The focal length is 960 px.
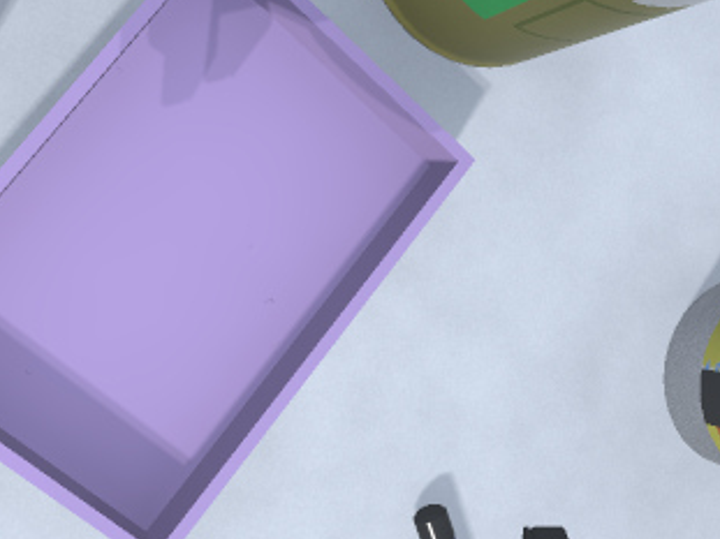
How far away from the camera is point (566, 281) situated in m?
0.264

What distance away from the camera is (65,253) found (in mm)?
214

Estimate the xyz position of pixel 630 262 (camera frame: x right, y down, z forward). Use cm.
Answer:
(7.5, -0.2, 27.1)

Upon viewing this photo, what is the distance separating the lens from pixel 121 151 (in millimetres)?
218

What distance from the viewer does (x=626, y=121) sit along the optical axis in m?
0.269

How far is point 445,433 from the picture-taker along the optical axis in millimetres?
253

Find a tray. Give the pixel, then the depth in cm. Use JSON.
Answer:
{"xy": [170, 250], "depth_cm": 22.3}

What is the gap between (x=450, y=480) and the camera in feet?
0.833

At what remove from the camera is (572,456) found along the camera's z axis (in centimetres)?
26.7

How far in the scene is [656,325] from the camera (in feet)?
0.902
